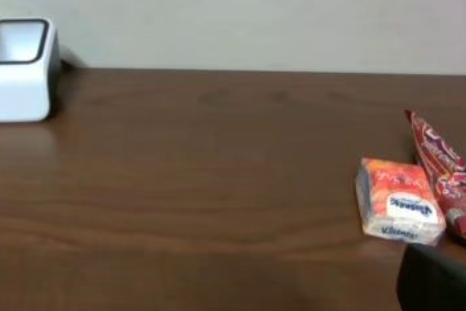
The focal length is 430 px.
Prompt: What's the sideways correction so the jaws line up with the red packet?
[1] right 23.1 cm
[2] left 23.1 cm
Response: 1

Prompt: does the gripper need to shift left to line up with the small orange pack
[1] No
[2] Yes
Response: 1

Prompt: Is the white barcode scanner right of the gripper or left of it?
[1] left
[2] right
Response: 1

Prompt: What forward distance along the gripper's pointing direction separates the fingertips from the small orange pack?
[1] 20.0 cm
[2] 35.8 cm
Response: 1

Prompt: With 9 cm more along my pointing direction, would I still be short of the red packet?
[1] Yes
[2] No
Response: 1

